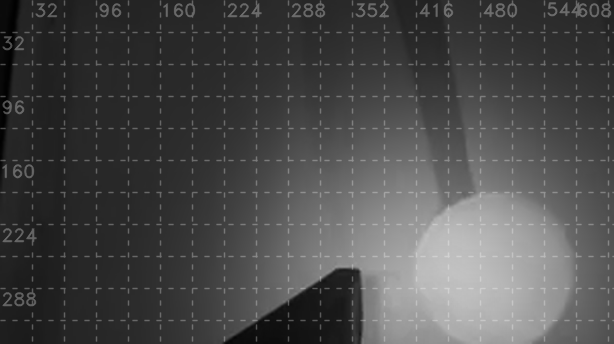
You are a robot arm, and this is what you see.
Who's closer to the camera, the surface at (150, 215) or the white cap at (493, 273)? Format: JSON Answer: {"estimate": "white cap at (493, 273)"}
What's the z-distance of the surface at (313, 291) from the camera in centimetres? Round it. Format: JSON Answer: {"estimate_cm": 10}
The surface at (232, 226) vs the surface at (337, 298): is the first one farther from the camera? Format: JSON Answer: {"estimate": true}
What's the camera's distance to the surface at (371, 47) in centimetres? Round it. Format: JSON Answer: {"estimate_cm": 20}
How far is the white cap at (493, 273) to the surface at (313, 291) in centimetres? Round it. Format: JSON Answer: {"estimate_cm": 3}
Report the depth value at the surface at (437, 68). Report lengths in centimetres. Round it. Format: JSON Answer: {"estimate_cm": 19}
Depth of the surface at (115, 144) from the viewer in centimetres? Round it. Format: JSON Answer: {"estimate_cm": 21}
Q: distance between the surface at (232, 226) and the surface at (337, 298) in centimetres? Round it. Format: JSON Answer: {"estimate_cm": 10}
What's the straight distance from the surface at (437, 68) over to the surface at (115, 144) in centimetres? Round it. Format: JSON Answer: {"estimate_cm": 10}
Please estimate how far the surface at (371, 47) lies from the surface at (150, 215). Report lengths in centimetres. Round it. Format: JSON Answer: {"estimate_cm": 8}
